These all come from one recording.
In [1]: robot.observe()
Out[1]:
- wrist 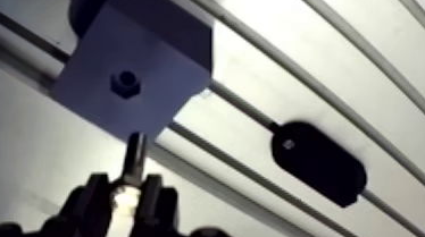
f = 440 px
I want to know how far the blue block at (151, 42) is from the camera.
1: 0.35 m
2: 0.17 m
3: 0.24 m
3
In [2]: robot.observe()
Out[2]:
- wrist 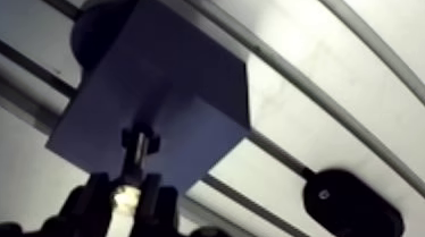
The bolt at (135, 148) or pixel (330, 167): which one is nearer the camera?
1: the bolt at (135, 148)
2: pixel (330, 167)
1
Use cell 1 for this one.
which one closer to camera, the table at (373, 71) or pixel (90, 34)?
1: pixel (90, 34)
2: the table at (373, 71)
1
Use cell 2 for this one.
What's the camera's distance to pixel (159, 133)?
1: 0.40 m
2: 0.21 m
2
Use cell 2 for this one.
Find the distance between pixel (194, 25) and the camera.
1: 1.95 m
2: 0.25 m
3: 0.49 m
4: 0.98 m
2
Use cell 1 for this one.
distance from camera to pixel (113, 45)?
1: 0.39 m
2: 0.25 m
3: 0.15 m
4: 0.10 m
2
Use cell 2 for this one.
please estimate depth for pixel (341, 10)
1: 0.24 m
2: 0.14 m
1
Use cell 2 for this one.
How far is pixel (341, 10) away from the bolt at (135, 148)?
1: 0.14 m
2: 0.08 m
1
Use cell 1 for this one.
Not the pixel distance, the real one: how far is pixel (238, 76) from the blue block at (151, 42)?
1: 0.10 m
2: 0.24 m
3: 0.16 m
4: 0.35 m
1
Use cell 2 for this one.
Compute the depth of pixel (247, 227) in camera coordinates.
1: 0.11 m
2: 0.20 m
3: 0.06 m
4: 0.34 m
4
